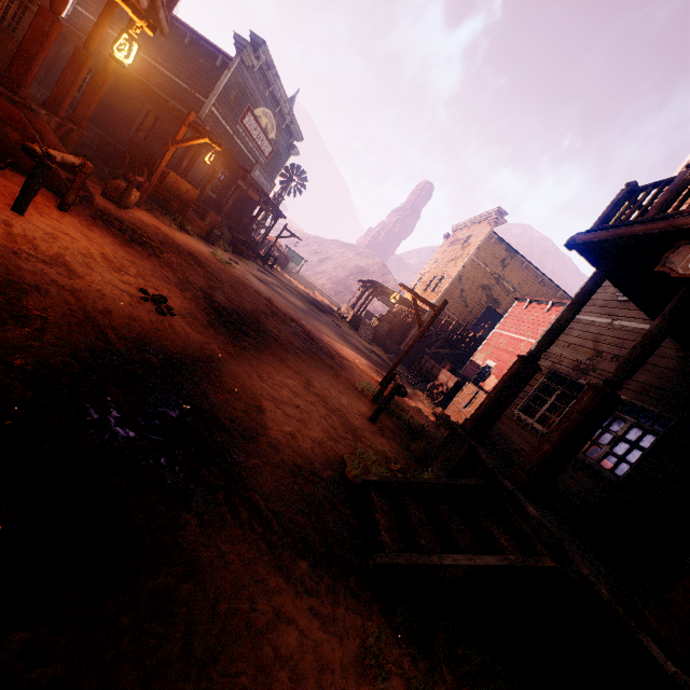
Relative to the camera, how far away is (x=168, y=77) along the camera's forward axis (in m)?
16.2

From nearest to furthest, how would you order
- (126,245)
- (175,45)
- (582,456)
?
(126,245) < (582,456) < (175,45)

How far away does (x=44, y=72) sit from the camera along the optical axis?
49.2 ft

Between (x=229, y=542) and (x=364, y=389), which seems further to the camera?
(x=364, y=389)

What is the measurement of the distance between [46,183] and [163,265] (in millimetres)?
2338

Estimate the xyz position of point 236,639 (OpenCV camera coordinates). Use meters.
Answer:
(-0.54, 1.46, 1.71)

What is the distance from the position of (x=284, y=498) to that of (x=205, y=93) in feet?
63.9

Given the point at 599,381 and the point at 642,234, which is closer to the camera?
the point at 642,234

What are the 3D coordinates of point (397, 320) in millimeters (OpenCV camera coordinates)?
(3775, -1751, 24906)

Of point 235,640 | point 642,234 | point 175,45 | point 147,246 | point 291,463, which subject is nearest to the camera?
point 235,640

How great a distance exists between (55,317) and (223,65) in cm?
1830

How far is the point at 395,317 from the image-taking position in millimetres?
24719

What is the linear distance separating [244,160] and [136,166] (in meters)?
10.9

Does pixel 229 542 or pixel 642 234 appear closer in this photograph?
pixel 229 542

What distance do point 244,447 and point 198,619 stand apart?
1.57m

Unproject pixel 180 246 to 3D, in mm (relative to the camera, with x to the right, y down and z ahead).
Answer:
(-4736, -2842, 9938)

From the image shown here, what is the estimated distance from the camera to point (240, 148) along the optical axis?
20188 mm

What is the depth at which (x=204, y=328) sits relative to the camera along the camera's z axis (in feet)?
17.3

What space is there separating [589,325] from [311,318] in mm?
9783

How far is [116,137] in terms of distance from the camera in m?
16.6

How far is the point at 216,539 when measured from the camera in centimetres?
214

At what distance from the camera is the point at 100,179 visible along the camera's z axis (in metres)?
11.1

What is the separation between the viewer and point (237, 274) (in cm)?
1235
